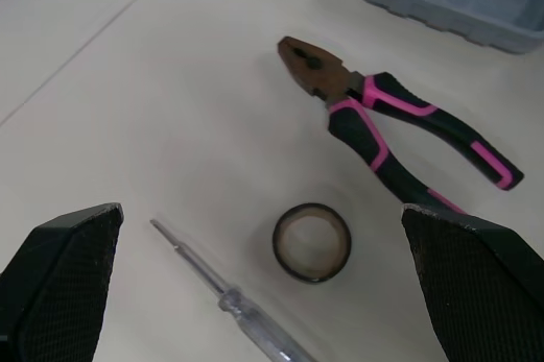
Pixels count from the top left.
[request] After turning the image 90 degrees counterclockwise, is the thin metal shaft below or above the tape roll?
[reply] Below.
[request] Which direction, left or right, must x grow across the image so that the thin metal shaft gets a smaller x than the tape roll?
[reply] Right.
